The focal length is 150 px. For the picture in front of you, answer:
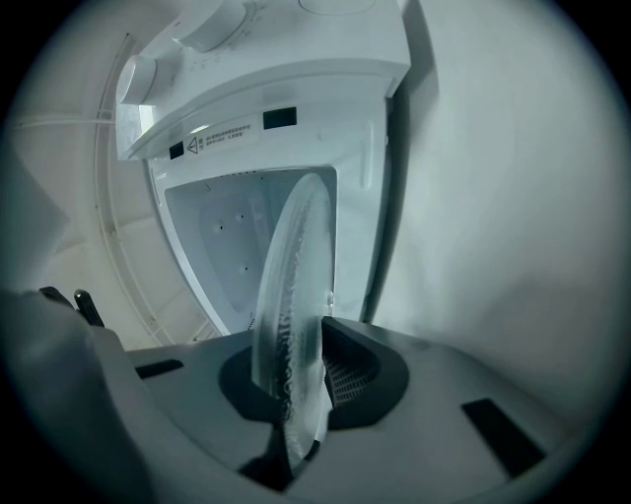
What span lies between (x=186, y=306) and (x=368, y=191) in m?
3.199

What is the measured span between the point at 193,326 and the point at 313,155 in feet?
10.865

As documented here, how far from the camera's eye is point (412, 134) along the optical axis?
0.071 m

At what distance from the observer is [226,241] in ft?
0.791

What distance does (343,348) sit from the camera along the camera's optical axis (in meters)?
0.080

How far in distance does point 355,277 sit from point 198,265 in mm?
190

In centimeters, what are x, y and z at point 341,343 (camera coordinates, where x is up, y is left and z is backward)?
(-5.8, -1.5, -8.1)

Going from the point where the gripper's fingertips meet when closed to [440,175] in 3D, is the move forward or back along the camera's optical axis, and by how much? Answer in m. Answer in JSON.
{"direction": "back", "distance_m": 0.051}

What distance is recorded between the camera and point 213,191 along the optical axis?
18.2cm

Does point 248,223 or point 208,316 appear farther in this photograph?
point 248,223

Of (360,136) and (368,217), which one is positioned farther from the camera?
(368,217)

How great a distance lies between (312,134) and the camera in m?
0.076

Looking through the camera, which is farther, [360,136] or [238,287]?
[238,287]

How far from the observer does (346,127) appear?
7.2cm

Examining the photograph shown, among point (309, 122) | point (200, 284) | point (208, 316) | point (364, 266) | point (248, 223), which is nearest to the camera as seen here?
point (309, 122)

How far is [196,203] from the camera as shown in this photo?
15.3 cm

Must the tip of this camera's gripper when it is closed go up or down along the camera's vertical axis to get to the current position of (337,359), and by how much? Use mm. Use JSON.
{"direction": "down", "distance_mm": 21}

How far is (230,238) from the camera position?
0.253 meters

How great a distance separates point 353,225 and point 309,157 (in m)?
0.053

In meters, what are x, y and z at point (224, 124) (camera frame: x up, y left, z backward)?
(0.087, 0.064, -0.076)

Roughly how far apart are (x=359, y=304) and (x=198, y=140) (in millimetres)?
198

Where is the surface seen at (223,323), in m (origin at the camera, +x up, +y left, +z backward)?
(-0.124, 0.153, -0.205)

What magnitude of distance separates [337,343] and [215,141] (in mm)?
164

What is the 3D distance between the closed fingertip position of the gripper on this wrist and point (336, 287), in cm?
3.7

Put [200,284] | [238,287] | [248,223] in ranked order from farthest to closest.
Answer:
[248,223]
[238,287]
[200,284]

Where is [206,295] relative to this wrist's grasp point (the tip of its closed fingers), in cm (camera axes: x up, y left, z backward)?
(-1.4, 14.7, -6.9)

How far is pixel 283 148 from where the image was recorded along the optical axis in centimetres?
8.2
